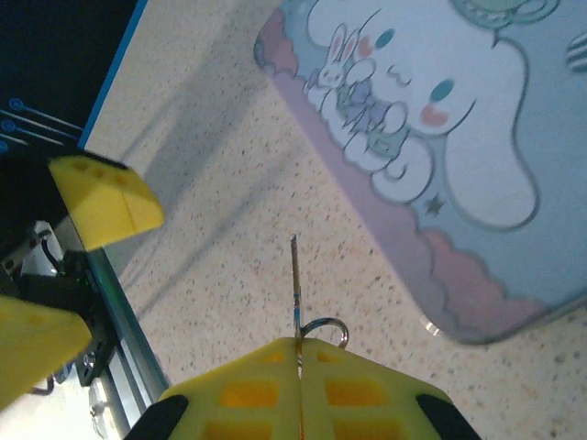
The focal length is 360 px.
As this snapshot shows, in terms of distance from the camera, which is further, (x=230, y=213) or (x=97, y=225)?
(x=230, y=213)

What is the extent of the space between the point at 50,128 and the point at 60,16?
0.573 ft

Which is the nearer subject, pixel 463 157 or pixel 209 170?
pixel 463 157

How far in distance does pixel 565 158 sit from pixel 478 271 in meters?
0.035

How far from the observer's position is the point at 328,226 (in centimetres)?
22.3

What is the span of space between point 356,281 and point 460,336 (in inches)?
4.27

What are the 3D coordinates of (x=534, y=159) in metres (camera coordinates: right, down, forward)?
(0.061, -0.016, 0.091)

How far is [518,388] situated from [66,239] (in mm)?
248

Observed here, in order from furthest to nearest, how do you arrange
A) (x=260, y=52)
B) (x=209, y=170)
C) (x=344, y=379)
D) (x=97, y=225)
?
1. (x=209, y=170)
2. (x=97, y=225)
3. (x=260, y=52)
4. (x=344, y=379)

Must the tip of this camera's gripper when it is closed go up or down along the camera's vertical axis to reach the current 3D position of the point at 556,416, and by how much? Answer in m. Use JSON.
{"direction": "down", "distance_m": 0.038}

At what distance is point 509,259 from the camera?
90mm

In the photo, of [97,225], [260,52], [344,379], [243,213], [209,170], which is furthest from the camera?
[209,170]

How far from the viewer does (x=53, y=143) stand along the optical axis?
0.612m

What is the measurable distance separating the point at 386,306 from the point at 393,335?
1.5cm

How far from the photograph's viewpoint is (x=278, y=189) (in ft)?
0.848

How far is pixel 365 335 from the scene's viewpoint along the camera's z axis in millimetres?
191

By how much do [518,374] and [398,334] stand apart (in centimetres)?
5.3

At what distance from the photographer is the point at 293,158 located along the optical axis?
0.838 feet

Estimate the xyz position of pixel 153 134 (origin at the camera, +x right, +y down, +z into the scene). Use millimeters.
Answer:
(-163, -103, 413)

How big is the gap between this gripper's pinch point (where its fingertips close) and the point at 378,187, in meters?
0.060

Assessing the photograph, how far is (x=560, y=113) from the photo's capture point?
0.089 meters

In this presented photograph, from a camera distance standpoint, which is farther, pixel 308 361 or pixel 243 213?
pixel 243 213

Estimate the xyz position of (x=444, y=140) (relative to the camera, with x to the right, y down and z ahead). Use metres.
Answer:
(0.045, -0.025, 0.108)

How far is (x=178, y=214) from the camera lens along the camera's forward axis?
33.9 centimetres

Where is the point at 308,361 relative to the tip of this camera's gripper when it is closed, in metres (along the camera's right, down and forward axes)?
(0.002, -0.005, -0.017)

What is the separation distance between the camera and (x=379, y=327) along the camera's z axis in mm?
187

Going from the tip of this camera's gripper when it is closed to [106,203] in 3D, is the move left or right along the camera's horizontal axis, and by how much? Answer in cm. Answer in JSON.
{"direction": "left", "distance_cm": 10.7}
